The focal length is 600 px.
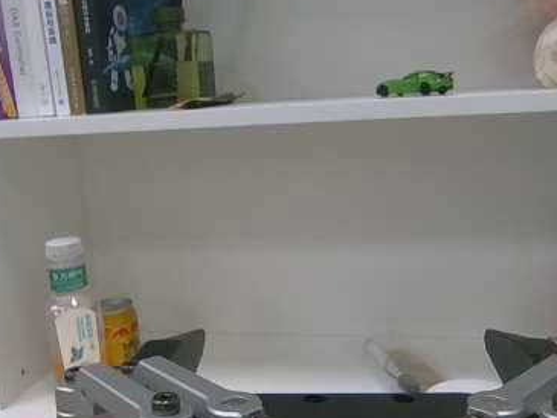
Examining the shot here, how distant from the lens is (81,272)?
0.71 metres

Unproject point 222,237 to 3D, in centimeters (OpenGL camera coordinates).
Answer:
(-8.1, -4.1, -88.4)

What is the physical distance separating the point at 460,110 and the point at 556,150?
0.925 ft

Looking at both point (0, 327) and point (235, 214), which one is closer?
point (0, 327)

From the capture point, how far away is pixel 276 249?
2.848 ft

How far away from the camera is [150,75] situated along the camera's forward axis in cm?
72.7

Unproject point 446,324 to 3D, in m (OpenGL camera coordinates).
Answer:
(0.236, -0.162, -0.828)

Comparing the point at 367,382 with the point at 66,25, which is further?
the point at 367,382

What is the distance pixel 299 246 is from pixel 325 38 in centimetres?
28.9

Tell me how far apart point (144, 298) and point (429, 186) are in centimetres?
46.3

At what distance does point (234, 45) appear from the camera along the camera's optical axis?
2.685 feet

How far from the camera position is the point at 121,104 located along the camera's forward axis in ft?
2.33

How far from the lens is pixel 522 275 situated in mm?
789

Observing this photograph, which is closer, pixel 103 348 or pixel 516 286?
pixel 103 348

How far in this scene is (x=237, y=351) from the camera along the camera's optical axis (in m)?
0.85

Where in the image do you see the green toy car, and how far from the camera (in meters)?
(417, 83), 0.589 meters

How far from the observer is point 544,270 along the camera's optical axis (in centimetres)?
78.2

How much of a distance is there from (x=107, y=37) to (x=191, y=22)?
17.2cm
